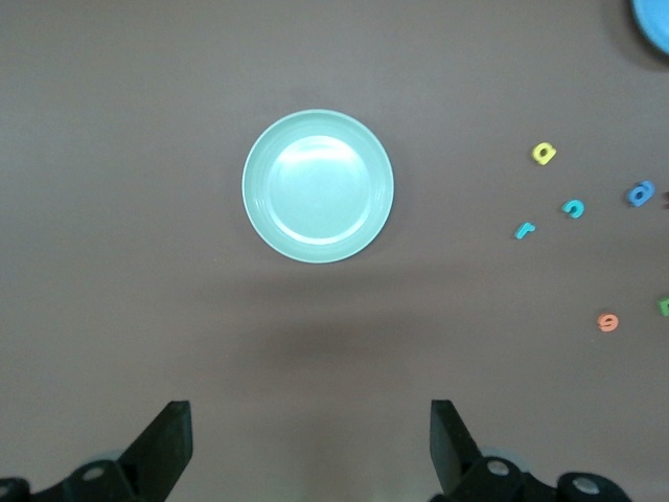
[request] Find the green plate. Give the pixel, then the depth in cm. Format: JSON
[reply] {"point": [318, 187], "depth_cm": 54.7}
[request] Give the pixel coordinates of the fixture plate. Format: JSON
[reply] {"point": null}
